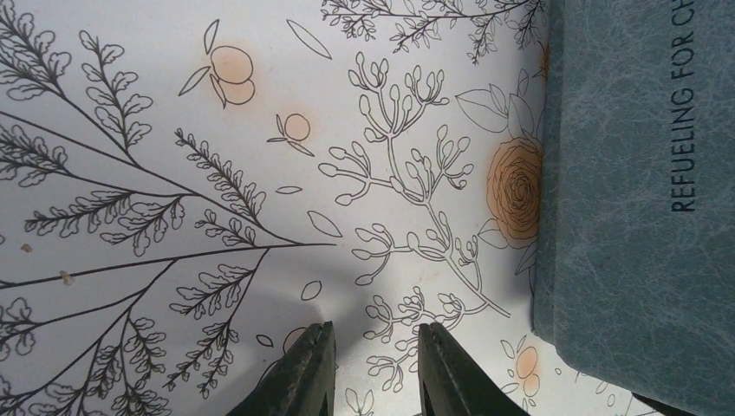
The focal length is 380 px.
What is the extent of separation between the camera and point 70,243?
71 mm

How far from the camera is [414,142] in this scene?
0.11 m

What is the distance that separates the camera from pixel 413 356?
114mm

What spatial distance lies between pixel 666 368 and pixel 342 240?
86mm

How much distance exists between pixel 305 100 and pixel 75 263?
0.199 ft

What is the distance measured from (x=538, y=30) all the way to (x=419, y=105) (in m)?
0.07

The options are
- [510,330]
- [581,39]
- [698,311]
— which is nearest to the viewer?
[698,311]

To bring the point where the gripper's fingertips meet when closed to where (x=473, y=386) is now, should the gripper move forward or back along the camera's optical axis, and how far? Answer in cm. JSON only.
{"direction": "back", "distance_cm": 3.5}

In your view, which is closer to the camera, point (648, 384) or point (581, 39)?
point (648, 384)

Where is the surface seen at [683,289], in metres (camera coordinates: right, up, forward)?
(0.076, -0.020, 0.089)

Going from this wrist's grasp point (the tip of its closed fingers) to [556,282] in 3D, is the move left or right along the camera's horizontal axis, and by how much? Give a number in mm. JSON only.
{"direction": "right", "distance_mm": 57}

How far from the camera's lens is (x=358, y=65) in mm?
104

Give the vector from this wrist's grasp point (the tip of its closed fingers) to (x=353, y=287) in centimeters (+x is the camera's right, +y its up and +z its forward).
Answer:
(-0.6, 1.2, 0.8)

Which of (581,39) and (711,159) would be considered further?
(581,39)

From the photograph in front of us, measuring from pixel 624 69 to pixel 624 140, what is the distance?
0.067ft

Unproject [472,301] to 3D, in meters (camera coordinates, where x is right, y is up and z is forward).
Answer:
(0.035, -0.032, 0.127)

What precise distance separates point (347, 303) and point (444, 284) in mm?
35

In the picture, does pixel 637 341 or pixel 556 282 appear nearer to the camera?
pixel 637 341

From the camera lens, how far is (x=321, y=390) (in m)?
0.08

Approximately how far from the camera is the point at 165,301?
0.262 ft

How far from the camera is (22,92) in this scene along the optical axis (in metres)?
0.07

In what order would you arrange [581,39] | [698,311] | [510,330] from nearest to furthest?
1. [698,311]
2. [581,39]
3. [510,330]

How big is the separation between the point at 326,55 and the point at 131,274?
0.227ft

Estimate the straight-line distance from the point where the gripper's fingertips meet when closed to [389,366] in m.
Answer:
0.02

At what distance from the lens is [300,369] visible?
0.07 meters

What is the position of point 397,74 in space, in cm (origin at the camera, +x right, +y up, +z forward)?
(0.8, 3.9, 11.0)

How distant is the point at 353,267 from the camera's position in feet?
0.34
